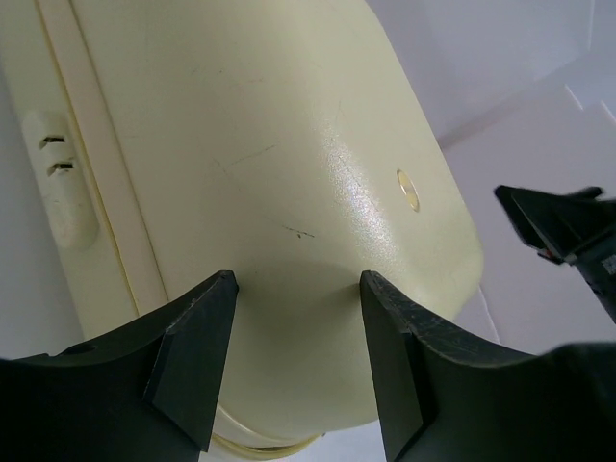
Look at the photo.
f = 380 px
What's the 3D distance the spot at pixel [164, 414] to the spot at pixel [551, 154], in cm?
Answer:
About 93.7 cm apart.
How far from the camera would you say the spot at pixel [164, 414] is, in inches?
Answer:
The camera is 3.2 in from the spot at pixel [164, 414].
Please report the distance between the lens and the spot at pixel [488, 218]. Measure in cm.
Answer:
That's 85.6 cm.
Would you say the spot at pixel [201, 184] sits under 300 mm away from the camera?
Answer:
yep
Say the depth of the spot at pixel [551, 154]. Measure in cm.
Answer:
The camera is 80.6 cm from the spot at pixel [551, 154].
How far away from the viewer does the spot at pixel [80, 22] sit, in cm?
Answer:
About 19.1 cm.
